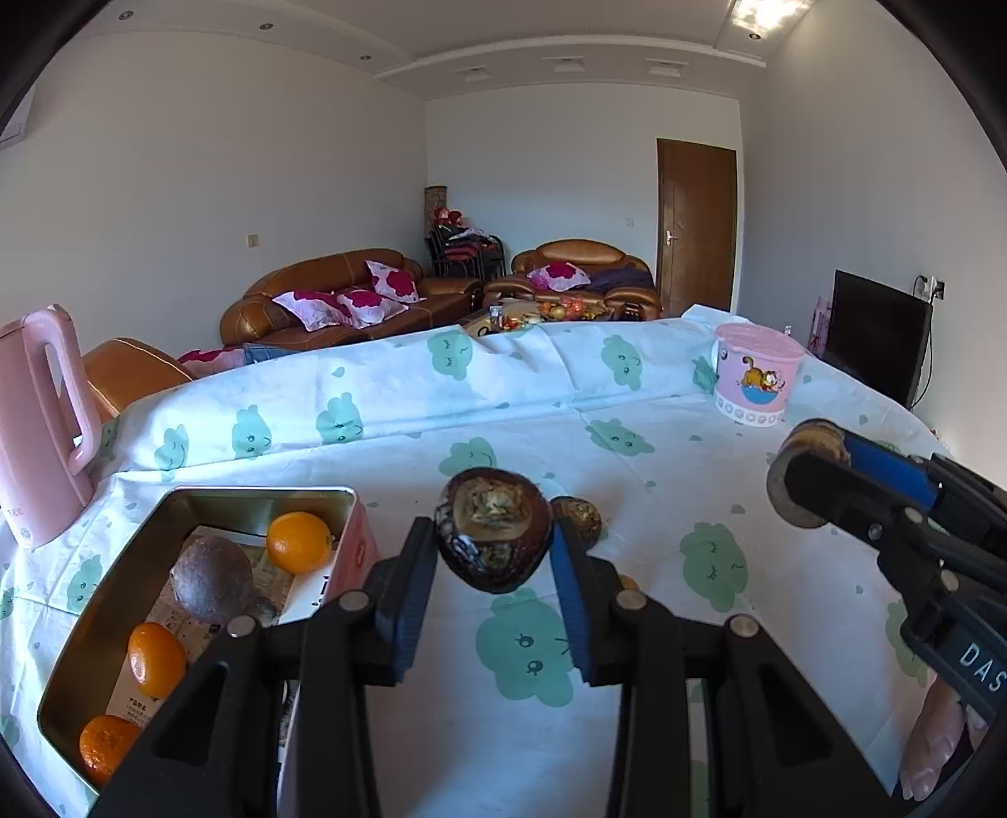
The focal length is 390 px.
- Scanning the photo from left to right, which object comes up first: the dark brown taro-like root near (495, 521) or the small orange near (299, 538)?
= the small orange
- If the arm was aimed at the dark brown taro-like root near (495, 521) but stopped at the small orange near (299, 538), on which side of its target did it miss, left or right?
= left
